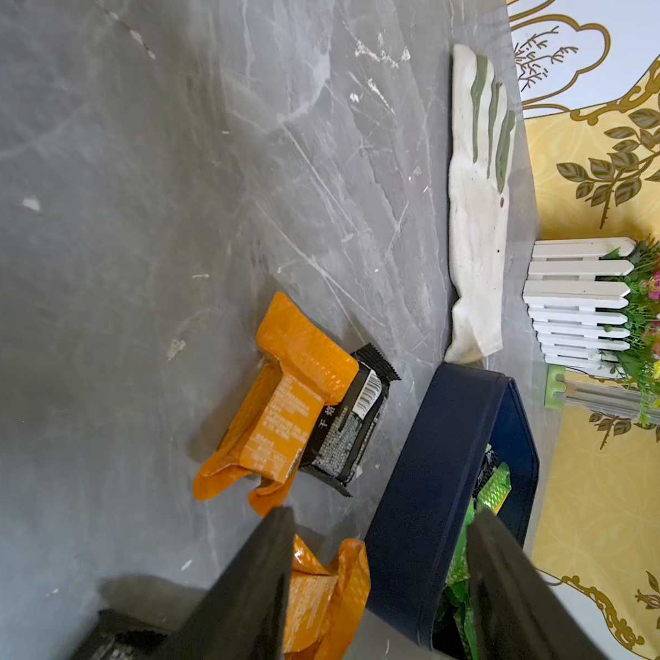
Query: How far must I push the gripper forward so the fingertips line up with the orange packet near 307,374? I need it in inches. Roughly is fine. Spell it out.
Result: Four inches
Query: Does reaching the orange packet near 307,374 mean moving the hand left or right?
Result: Left
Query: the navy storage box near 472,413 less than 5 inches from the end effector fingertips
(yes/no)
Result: No
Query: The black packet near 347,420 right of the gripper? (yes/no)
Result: No
